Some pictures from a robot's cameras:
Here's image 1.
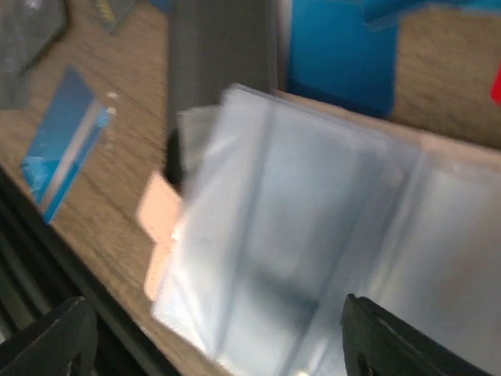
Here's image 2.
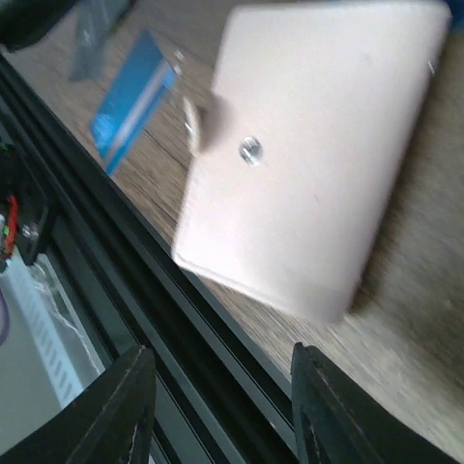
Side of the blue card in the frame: left.
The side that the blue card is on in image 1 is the left.
